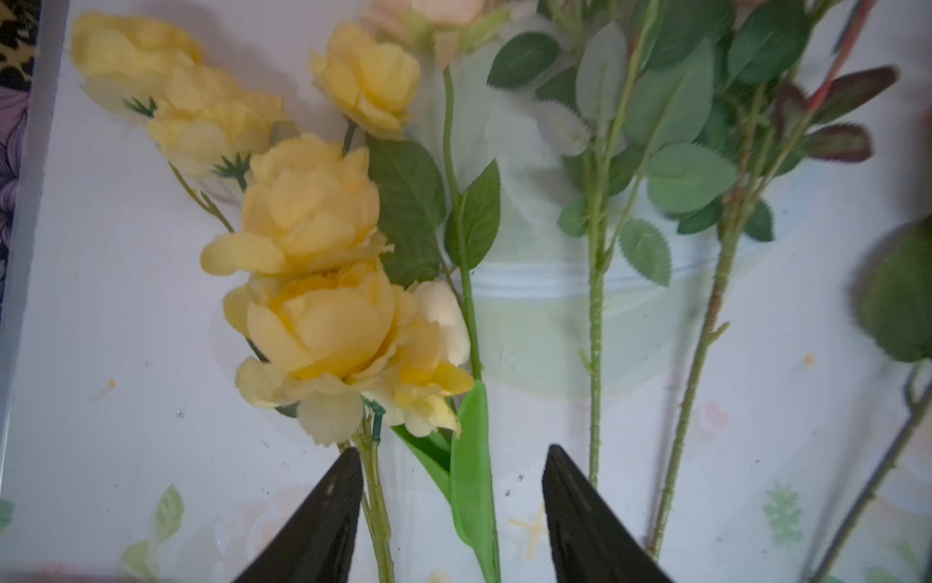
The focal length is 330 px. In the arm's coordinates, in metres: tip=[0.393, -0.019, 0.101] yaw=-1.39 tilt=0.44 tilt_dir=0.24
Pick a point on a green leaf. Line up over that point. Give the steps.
Green leaf: pixel (472, 469)
Going straight down, the gripper lands at: (459, 411)
Offset right in the picture: about 0.006 m
Offset up in the picture: about -0.041 m
Picture right, in the arm's axes = (cos(yaw), sin(yaw)) = (cos(-1.39), sin(-1.39)) = (0.180, -0.984)
Picture up, in the arm's axes = (-sin(yaw), cos(yaw)) = (0.984, 0.180)
Move = offset right * picture right + offset up * picture up = 0.006 * (0.180, -0.984) + (-0.041) * (0.984, 0.180) = (-0.039, -0.013) m
Goal = tip + move = (0.393, -0.019) + (-0.039, -0.013) = (0.354, -0.032) m
Length of the move = sqrt((-0.039)^2 + (-0.013)^2) = 0.041 m
Lined up before the move (within 0.02 m)? 0.041 >= 0.02, so no
